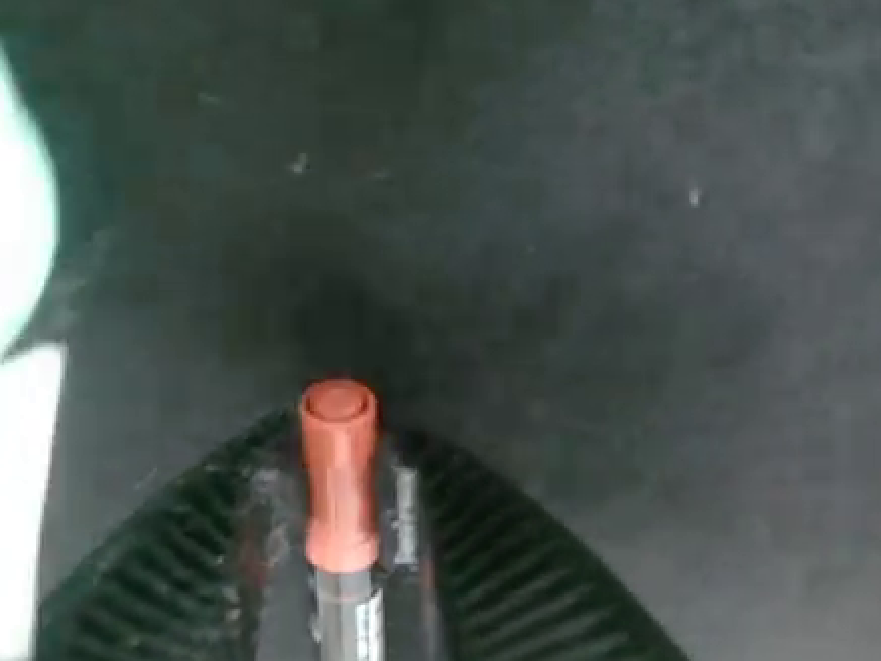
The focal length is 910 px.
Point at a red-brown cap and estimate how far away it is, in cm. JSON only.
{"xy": [339, 460], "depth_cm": 12.0}
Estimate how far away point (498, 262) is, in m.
0.11
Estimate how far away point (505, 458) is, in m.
0.13
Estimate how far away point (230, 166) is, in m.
0.11
